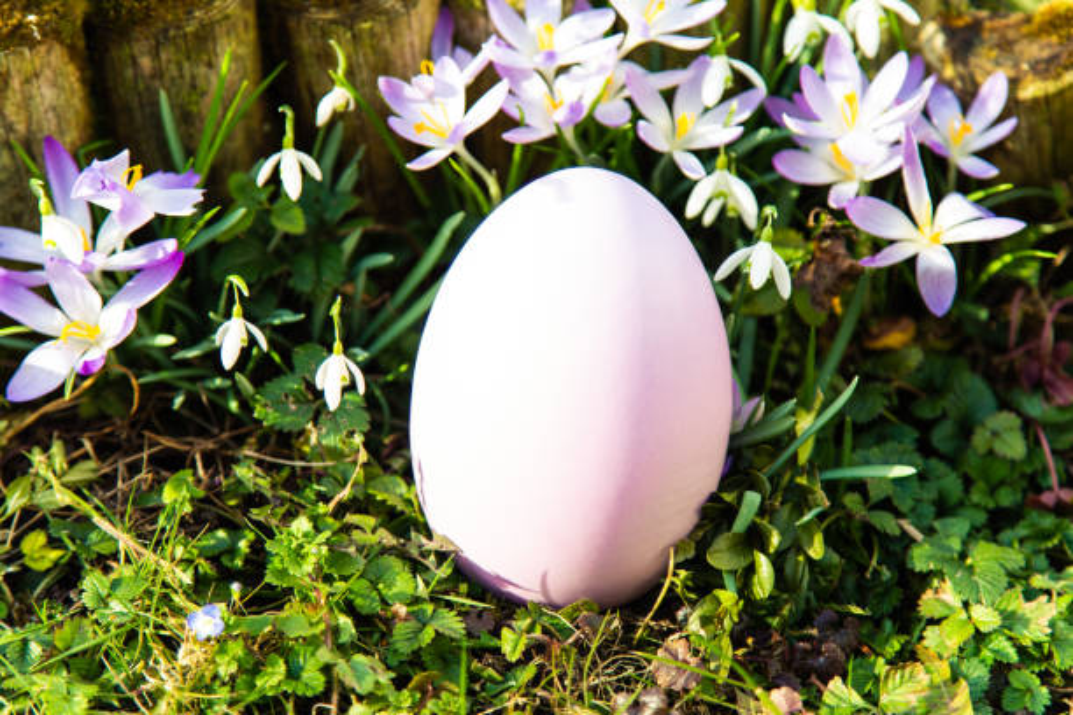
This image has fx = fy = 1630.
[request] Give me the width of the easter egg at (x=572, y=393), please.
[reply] 3.9 inches
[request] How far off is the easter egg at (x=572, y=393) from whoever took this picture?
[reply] 19.5 inches
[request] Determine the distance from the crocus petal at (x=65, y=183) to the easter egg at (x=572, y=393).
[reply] 7.5 inches
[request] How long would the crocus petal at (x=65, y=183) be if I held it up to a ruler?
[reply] 1.4 inches
